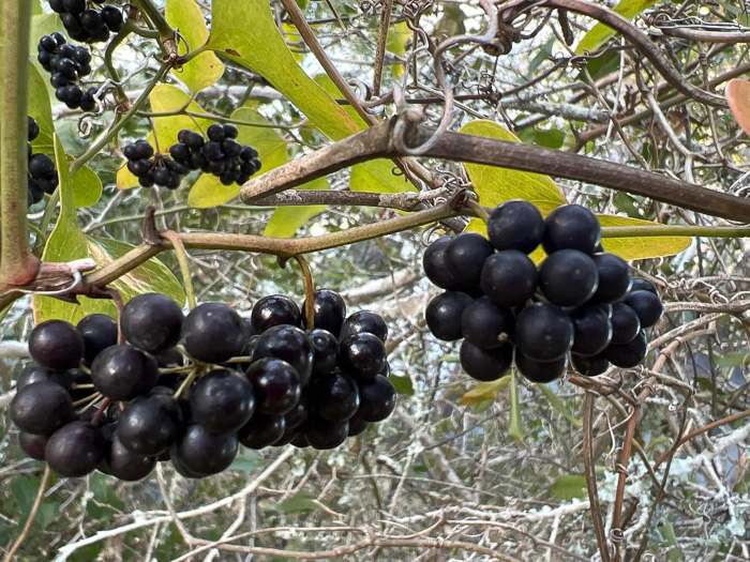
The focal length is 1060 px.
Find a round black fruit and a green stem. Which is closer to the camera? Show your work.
Round black fruit: pixel (123, 373), depth ≈ 11.6 cm
Green stem: pixel (120, 122), depth ≈ 20.4 cm
Compare the depths: 11.6 < 20.4
Closer to the camera: round black fruit
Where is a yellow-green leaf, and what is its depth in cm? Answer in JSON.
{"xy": [641, 242], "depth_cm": 14.9}
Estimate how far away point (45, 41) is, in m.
0.244
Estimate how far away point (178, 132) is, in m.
0.266
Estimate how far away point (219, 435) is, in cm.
11.9
